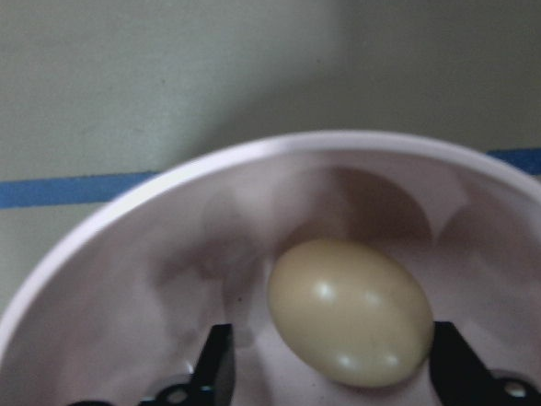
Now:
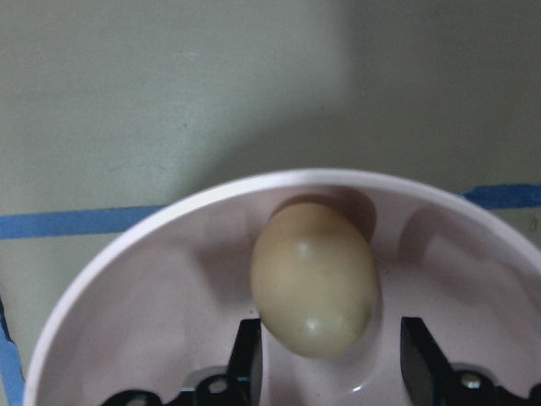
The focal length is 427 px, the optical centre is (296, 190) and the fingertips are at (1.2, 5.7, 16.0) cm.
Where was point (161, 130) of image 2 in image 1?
[136, 87]
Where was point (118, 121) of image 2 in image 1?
[86, 76]
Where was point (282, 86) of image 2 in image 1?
[272, 36]
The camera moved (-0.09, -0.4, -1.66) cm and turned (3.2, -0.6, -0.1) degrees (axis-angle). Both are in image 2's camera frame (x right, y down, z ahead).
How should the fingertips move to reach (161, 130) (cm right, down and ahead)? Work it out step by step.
In image 1: (136, 87)
Lens distortion: small
Corrected for the turn = (136, 87) rotated by (-3.2, 0.6, 0.1) degrees = (143, 112)
Shift in x = 143 - 161 = -18 px
Pixels from centre = 143 - 296 = -153 px
Depth = (focal length * move right - pixels from centre * move ahead) / shift = (427 * (-0.09) - (-153) * (-1.66)) / (-18) = (-38.43 - 253.98) / (-18) = -292.41 / (-18) = 16.2 cm
Right of the camera = (x - centre x) * depth / focal length = (161 - 296) * 16.2 / 427 = -5.1 cm
Down from the camera = (y - centre y) * depth / focal length = (130 - 190) * 16.2 / 427 = -2.3 cm
Offset = (right, down, depth) - fingertips = (-5.1, -2.3, 16.2) - (1.2, 5.7, 16.0) = (-6.3, -8.0, 0.2) cm
If I closed now, would that point be between the fingertips? no
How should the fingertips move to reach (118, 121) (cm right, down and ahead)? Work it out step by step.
In image 1: (86, 76)
Lens distortion: small
Corrected for the turn = (86, 76) rotated by (-3.2, 0.6, 0.1) degrees = (94, 101)
Shift in x = 94 - 118 = -24 px
Pixels from centre = 94 - 296 = -202 px
Depth = (focal length * move right - pixels from centre * move ahead) / shift = (427 * (-0.09) - (-202) * (-1.66)) / (-24) = (-38.43 - 335.32) / (-24) = -373.75 / (-24) = 15.6 cm
Right of the camera = (x - centre x) * depth / focal length = (118 - 296) * 15.6 / 427 = -6.5 cm
Down from the camera = (y - centre y) * depth / focal length = (121 - 190) * 15.6 / 427 = -2.5 cm
Offset = (right, down, depth) - fingertips = (-6.5, -2.5, 15.6) - (1.2, 5.7, 16.0) = (-7.7, -8.2, -0.4) cm
If I closed now, would that point be between the fingertips? no
